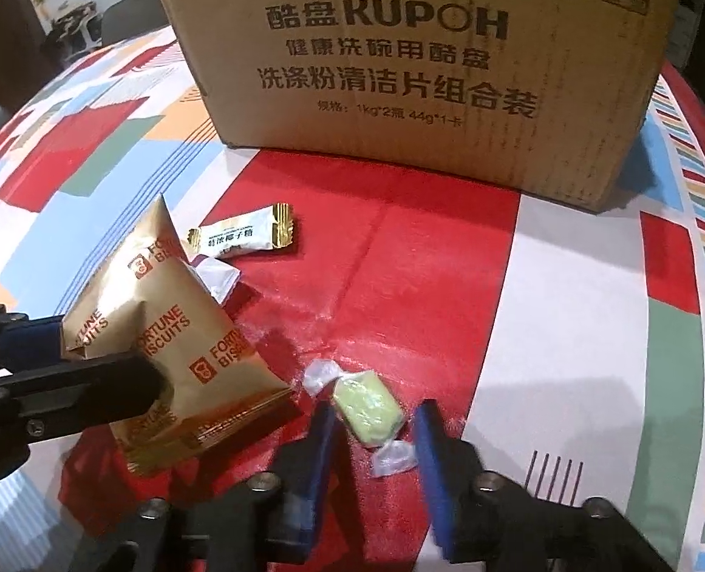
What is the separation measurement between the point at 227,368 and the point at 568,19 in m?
0.162

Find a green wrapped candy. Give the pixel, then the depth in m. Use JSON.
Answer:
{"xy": [367, 408], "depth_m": 0.119}

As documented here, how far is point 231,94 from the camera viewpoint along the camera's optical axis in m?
0.185

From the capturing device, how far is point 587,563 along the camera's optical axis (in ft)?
0.159

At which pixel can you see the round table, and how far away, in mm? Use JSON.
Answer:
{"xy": [582, 269], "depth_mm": 146}

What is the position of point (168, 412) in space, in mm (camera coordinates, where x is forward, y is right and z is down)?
(96, -55, 36)

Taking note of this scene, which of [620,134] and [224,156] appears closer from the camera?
[620,134]

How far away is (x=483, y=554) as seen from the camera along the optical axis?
2.41 inches

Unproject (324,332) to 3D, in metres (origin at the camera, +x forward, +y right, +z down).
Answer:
(0.147, -0.011, 0.018)

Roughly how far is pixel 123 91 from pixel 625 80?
0.522 meters

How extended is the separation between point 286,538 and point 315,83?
17.9 centimetres

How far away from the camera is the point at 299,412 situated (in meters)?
0.131

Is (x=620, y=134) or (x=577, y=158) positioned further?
(x=577, y=158)

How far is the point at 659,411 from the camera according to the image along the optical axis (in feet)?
0.346

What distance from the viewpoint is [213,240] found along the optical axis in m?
0.172

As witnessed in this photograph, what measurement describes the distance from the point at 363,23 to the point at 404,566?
20.1cm

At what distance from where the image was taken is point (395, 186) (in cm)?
18.7

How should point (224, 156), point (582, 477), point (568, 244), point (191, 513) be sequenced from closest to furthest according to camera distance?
point (191, 513) < point (582, 477) < point (568, 244) < point (224, 156)

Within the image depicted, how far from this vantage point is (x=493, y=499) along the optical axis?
6.9cm
